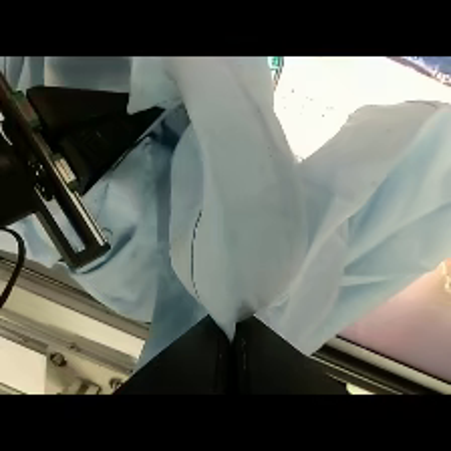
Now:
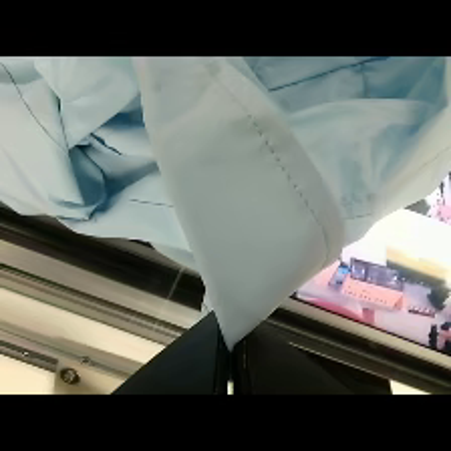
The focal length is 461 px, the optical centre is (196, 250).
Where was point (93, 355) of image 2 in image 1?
[79, 341]
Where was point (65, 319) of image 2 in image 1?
[54, 309]
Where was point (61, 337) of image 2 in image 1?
[51, 325]
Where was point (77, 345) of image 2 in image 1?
[65, 332]
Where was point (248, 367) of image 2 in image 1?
on the gripper
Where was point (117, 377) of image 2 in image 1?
[100, 363]
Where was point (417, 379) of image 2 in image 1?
[369, 383]
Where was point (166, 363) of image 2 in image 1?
on the gripper
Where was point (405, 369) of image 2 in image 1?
[357, 373]
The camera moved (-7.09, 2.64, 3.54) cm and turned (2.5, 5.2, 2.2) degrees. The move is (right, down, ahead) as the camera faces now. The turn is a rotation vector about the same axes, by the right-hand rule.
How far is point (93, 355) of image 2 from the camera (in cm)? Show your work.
Match in image 1: (79, 341)
Lens distortion: small
With the camera's turn undone = (79, 341) rotated by (-2.5, -5.2, -2.2) degrees = (36, 370)
Shift in x = 36 - 93 = -57 px
Pixels from centre = 36 - 196 = -160 px
Depth = (focal length * move right - pixels from centre * move ahead) / shift = (461 * (-7.09) - (-160) * 3.54) / (-57) = (-3268.49 - (-566.4)) / (-57) = -2702.09 / (-57) = 47.4 cm
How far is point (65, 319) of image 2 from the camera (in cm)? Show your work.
Match in image 1: (54, 309)
Lens distortion: small
With the camera's turn undone = (54, 309) rotated by (-2.5, -5.2, -2.2) degrees = (8, 338)
Shift in x = 8 - 65 = -57 px
Pixels from centre = 8 - 196 = -188 px
Depth = (focal length * move right - pixels from centre * move ahead) / shift = (461 * (-7.09) - (-188) * 3.54) / (-57) = (-3268.49 - (-665.52)) / (-57) = -2602.97 / (-57) = 45.7 cm
